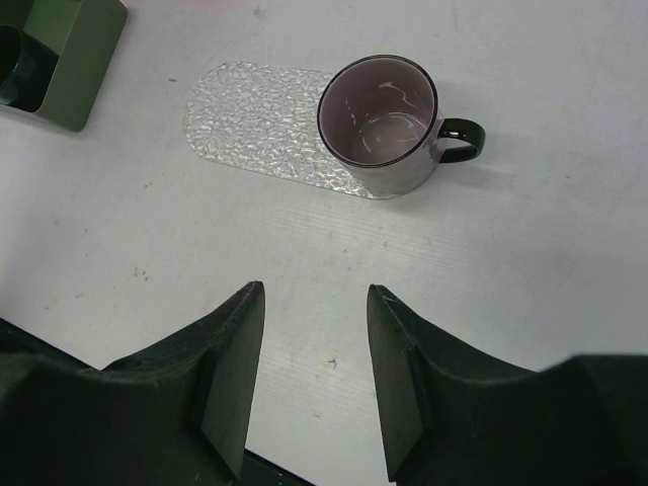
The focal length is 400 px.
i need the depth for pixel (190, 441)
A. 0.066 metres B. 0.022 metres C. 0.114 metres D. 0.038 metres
A.
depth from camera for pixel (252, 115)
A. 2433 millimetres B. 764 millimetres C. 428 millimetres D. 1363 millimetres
C.
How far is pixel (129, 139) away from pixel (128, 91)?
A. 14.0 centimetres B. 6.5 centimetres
B.
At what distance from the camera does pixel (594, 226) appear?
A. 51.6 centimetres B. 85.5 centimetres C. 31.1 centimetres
C.
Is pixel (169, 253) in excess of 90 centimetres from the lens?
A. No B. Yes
A.
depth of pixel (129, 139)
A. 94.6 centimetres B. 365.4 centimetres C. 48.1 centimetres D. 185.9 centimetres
C.
